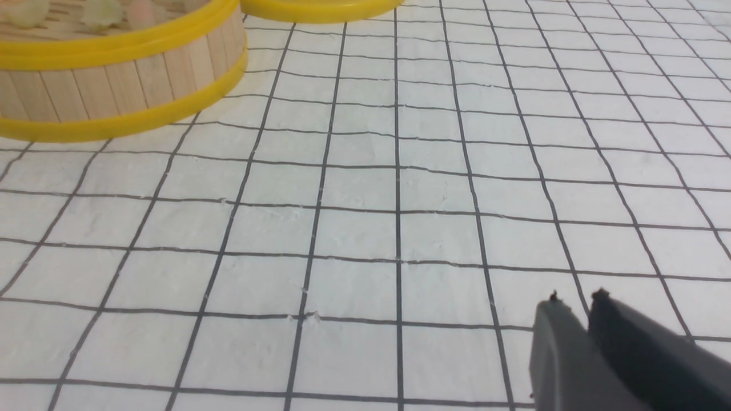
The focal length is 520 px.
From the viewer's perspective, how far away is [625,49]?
19.11 inches

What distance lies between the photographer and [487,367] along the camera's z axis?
23.4cm

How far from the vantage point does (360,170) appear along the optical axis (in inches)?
13.17

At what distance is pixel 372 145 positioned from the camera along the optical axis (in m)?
0.355

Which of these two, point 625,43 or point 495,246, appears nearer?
point 495,246

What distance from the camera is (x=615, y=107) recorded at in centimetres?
40.7

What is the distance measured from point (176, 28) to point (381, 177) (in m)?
0.161

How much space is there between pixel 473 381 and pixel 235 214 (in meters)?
0.161

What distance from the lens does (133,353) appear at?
0.759 ft

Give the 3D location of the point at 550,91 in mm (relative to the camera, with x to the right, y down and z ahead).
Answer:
(142, -101, 422)

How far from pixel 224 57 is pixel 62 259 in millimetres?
184

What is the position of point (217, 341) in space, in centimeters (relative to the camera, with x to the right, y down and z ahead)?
(-7.3, 5.8, 23.8)

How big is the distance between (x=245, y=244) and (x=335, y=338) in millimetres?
79

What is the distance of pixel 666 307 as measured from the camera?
0.868 ft

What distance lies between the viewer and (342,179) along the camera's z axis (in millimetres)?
327

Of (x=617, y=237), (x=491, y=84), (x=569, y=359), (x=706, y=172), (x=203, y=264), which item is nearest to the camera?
(x=569, y=359)

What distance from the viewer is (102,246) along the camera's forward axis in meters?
0.276

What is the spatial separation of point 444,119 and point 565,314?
297 millimetres

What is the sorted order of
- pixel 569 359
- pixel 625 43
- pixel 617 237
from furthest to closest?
pixel 625 43
pixel 617 237
pixel 569 359

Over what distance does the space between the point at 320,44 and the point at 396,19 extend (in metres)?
0.093

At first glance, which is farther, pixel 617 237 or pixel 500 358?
pixel 617 237

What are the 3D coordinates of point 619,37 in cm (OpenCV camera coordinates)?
(23.5, -17.1, 50.2)

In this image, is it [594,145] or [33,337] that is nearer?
[33,337]
